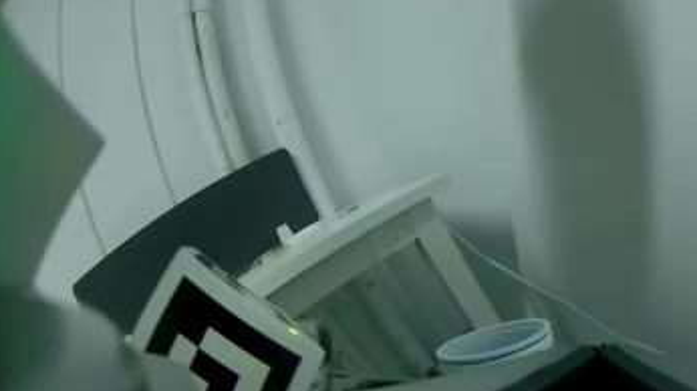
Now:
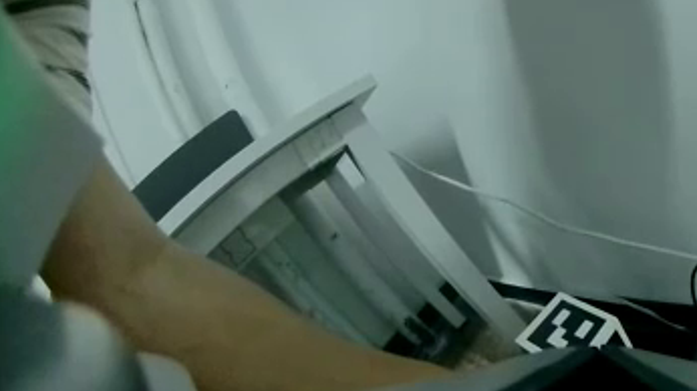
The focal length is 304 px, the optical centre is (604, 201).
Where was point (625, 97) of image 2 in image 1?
[689, 241]
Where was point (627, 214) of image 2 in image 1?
[670, 325]
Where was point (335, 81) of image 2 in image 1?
[390, 137]
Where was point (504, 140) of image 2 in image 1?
[563, 243]
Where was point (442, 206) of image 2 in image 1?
[483, 273]
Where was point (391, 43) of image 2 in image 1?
[459, 129]
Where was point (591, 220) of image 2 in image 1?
[634, 323]
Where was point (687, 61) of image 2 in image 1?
out of view
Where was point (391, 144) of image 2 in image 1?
[441, 209]
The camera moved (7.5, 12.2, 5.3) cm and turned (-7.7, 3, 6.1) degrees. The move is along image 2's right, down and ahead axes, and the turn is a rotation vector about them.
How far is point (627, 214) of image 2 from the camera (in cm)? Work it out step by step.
Same point in image 1: (670, 325)
Lens distortion: too large to triangulate
Depth ≈ 51.5 cm
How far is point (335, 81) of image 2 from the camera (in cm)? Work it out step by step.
Same point in image 1: (390, 137)
Lens distortion: too large to triangulate
Depth ≈ 66.6 cm
